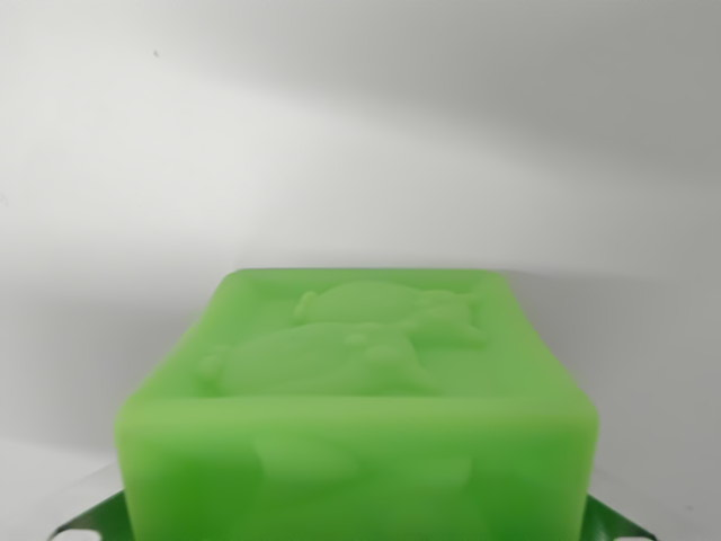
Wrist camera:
(1) How far away from the viewer does point (619, 425) sit? Measure in cm. Tell me briefly.
Solution: Approximately 11.8 cm.
(2) depth from camera for point (677, 362)
Measure in cm. Tell me briefly.
Solution: Estimated at 11.4 cm.
(3) what is distance of point (419, 328) to the camera
Measure in cm. Tell me briefly.
Solution: 8.3 cm, roughly.
